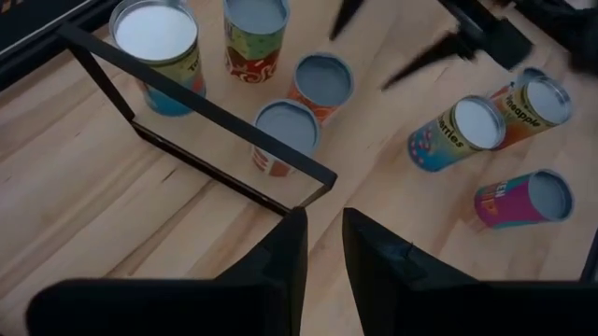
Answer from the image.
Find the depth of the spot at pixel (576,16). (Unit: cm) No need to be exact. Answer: 54
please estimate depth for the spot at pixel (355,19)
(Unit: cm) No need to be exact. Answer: 48
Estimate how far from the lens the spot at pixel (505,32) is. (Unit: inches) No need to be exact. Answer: 8
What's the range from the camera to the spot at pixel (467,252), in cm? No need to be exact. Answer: 41
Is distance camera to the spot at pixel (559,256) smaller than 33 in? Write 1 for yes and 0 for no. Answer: 1
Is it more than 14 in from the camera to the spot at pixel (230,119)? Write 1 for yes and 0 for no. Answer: 0
